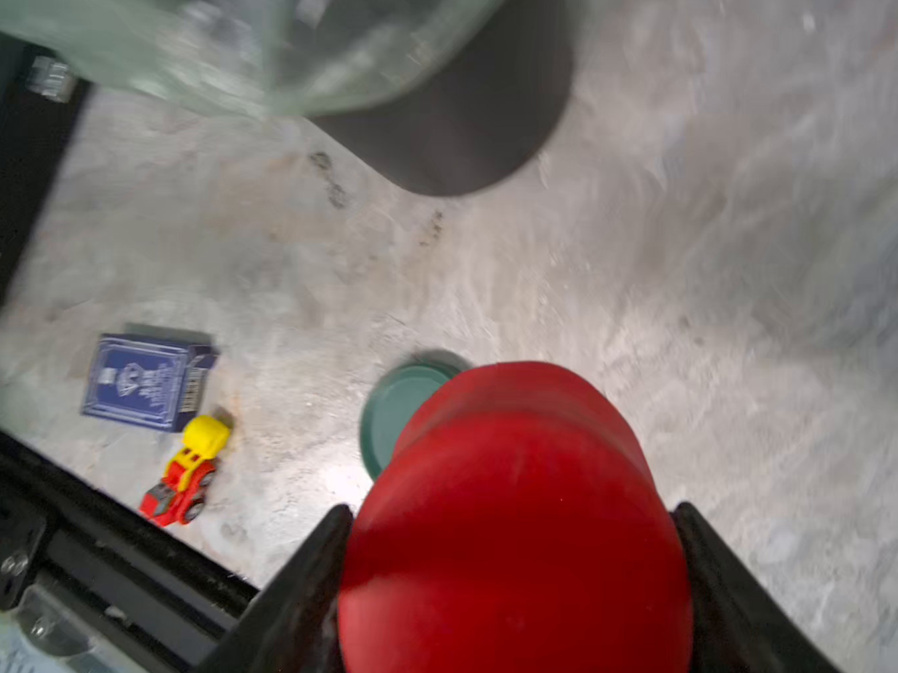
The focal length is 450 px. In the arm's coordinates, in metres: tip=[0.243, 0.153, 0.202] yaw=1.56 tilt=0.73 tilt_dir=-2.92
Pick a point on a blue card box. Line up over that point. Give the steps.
Blue card box: pixel (149, 383)
Spot straight below the gripper: (509, 528)
Gap right in the picture ≈ -0.316 m
Gap up in the picture ≈ 0.033 m
Picture right, in the arm's axes = (cos(yaw), sin(yaw)) = (cos(1.56), sin(1.56)) = (0.011, 1.000)
Picture up, in the arm's axes = (-sin(yaw), cos(yaw)) = (-1.000, 0.011)
Move = gap right × picture right + gap up × picture up = -0.316 × (0.011, 1.000) + 0.033 × (-1.000, 0.011) = (-0.036, -0.316) m
New position = tip + move = (0.243, 0.153) + (-0.036, -0.316) = (0.207, -0.163) m
Distance to move = √((-0.036)² + (-0.316)²) = 0.318 m
Lined up to begin with (within 0.02 m)? 0.318 ≥ 0.02, so no
